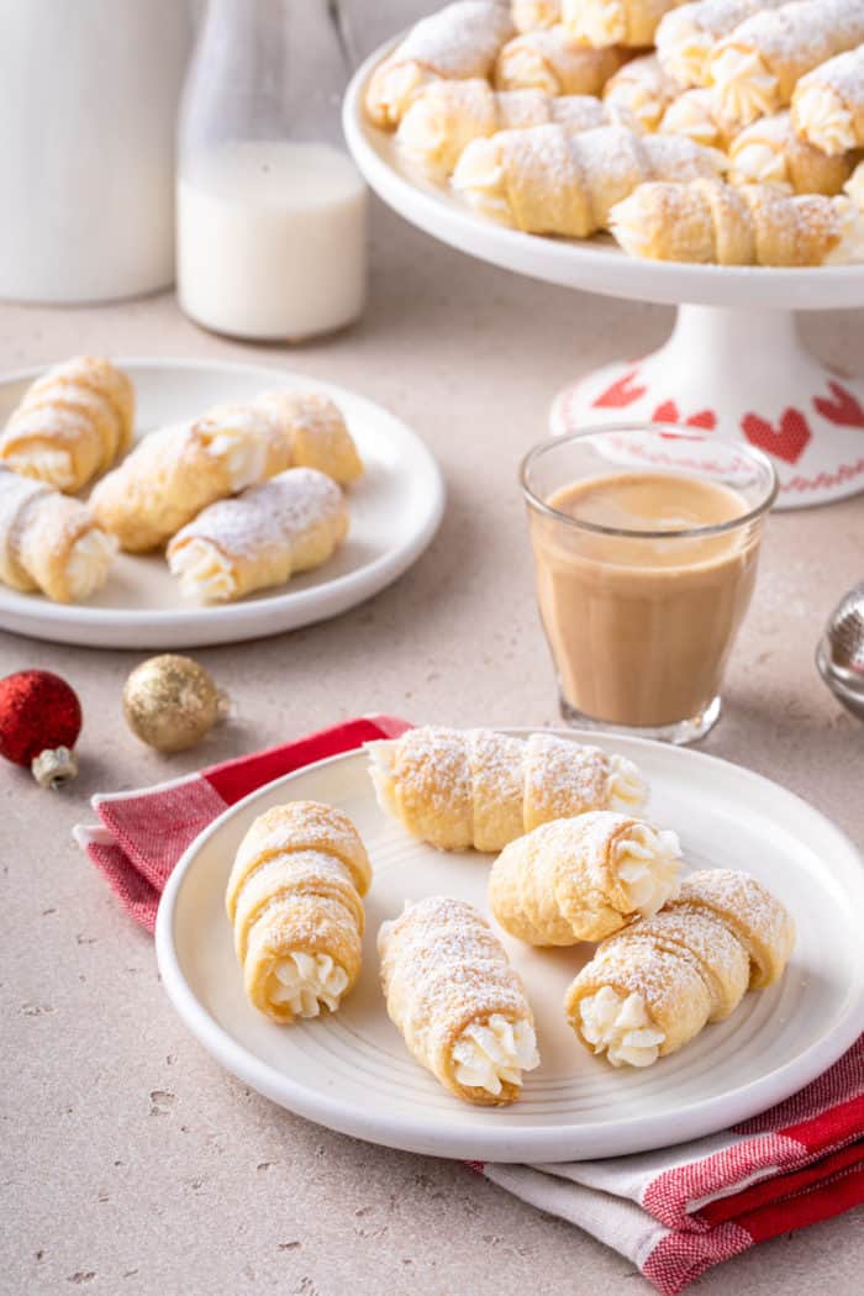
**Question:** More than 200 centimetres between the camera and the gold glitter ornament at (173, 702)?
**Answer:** No.

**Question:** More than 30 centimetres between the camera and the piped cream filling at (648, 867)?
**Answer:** Yes.

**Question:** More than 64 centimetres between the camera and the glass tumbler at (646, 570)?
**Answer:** Yes.

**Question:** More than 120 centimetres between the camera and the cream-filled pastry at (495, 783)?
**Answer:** No.

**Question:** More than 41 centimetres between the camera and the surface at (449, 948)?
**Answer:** Yes.

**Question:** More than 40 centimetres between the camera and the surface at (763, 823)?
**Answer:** Yes.

